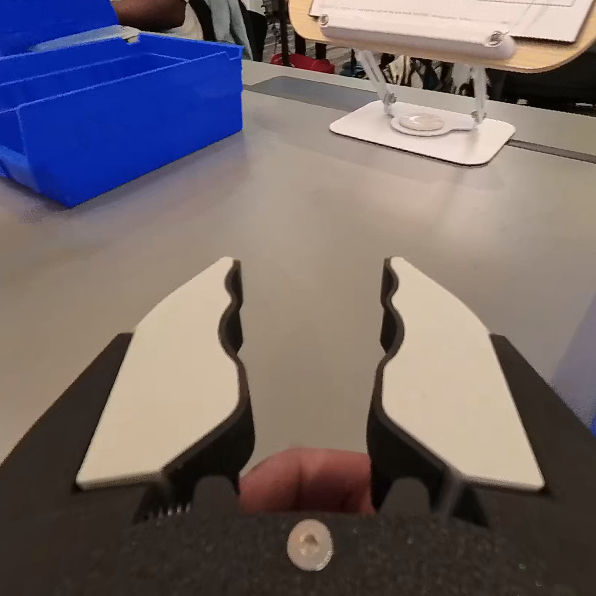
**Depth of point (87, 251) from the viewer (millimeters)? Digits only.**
337

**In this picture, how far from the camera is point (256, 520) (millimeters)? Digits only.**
53

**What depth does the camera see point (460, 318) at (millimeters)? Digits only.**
95

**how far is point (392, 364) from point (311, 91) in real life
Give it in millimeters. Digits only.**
705

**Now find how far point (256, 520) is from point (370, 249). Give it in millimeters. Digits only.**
286

